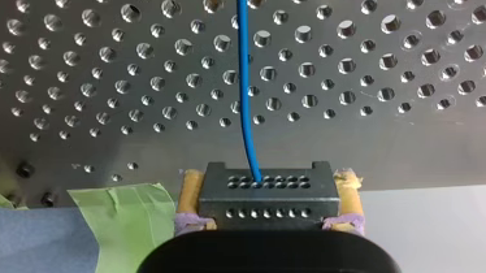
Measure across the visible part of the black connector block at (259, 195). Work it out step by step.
True size ≈ 3.9 cm
Edges: (199, 195), (338, 195)
Apparent size = 338 − 199 = 139 px
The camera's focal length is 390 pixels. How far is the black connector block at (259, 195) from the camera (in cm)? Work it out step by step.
Depth = focal length × true size / apparent size = 390 × 3.9 / 139 = 10.9 cm
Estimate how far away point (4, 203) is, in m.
0.278
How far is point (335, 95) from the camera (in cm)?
20.9
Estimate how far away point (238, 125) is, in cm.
22.7
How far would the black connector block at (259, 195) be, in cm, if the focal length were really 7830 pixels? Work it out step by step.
Depth = focal length × true size / apparent size = 7830 × 3.9 / 139 = 219.7 cm
